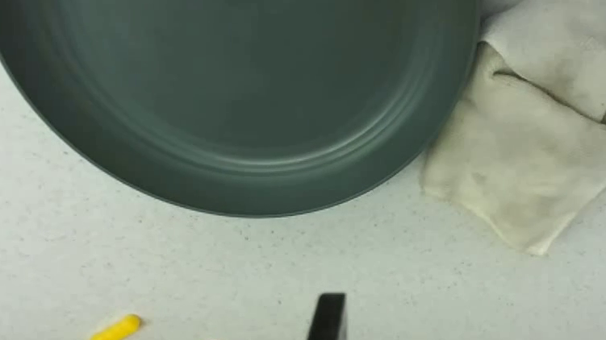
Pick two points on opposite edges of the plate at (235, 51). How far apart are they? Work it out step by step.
Real size: about 25.7 cm
Opposite edges: (13, 81), (467, 81)
Apparent size = 467 - 13 = 454 px
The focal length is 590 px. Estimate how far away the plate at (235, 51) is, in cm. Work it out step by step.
Distance = focal length * real size / apparent size = 590 * 25.7 / 454 = 33.4 cm
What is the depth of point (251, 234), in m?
0.45
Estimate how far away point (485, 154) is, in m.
0.39
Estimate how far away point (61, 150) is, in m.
0.38
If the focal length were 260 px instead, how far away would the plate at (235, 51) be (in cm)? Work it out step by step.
Distance = focal length * real size / apparent size = 260 * 25.7 / 454 = 14.7 cm
